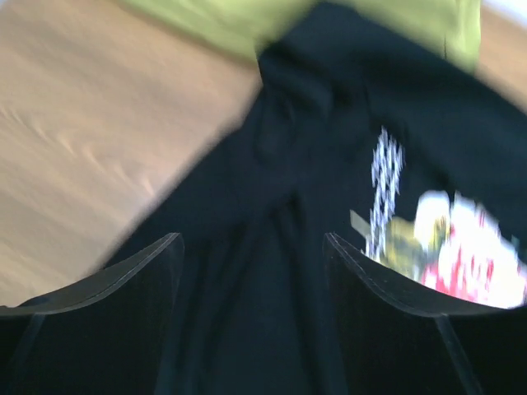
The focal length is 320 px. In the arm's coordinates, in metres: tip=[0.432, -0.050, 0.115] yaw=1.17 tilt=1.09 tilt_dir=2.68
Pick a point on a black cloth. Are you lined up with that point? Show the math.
Black cloth: pixel (253, 211)
Going straight down, the gripper lands at: (242, 253)
Gap right in the picture ≈ 0.008 m
Gap up in the picture ≈ 0.032 m
Picture right, in the arm's axes = (cos(yaw), sin(yaw)) = (cos(1.17), sin(1.17)) = (0.390, 0.921)
Picture up, in the arm's axes = (-sin(yaw), cos(yaw)) = (-0.921, 0.390)
Move = gap right × picture right + gap up × picture up = 0.008 × (0.390, 0.921) + 0.032 × (-0.921, 0.390) = (-0.026, 0.020) m
Target = tip + move = (0.432, -0.050) + (-0.026, 0.020) = (0.406, -0.030) m
Length of the move = √((-0.026)² + 0.020²) = 0.033 m
Lined up (within 0.02 m)? 0.033 ≥ 0.02, so no
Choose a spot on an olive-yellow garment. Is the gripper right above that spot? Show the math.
Olive-yellow garment: pixel (239, 26)
Going straight down, the gripper lands at: (242, 253)
Gap right in the picture ≈ -0.006 m
Gap up in the picture ≈ 0.172 m
Picture right, in the arm's axes = (cos(yaw), sin(yaw)) = (cos(1.17), sin(1.17)) = (0.390, 0.921)
Picture up, in the arm's axes = (-sin(yaw), cos(yaw)) = (-0.921, 0.390)
Move = gap right × picture right + gap up × picture up = -0.006 × (0.390, 0.921) + 0.172 × (-0.921, 0.390) = (-0.161, 0.062) m
Target = tip + move = (0.432, -0.050) + (-0.161, 0.062) = (0.271, 0.012) m
Length of the move = √((-0.161)² + 0.062²) = 0.173 m
Lined up (within 0.02 m)? 0.173 ≥ 0.02, so no
